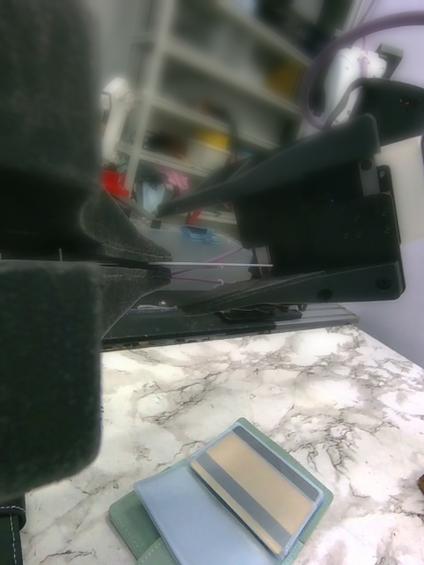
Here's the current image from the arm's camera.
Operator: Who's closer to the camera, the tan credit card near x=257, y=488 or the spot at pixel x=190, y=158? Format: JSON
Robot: {"value": "tan credit card near x=257, y=488"}
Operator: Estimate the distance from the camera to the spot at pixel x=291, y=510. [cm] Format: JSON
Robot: {"value_cm": 25.6}
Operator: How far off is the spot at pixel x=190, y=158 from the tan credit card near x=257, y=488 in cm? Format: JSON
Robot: {"value_cm": 240.4}
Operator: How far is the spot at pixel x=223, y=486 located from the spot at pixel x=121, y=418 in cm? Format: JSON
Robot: {"value_cm": 10.9}
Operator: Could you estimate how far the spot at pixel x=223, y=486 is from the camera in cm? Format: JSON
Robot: {"value_cm": 26.1}
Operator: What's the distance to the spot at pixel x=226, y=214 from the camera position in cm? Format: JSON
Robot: {"value_cm": 280.6}
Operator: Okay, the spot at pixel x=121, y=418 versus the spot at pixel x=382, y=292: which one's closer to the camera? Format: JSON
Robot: {"value": "spot at pixel x=382, y=292"}
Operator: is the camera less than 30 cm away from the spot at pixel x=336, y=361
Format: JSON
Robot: {"value": false}
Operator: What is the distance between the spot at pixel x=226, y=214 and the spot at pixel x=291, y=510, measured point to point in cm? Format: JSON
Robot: {"value_cm": 265.5}
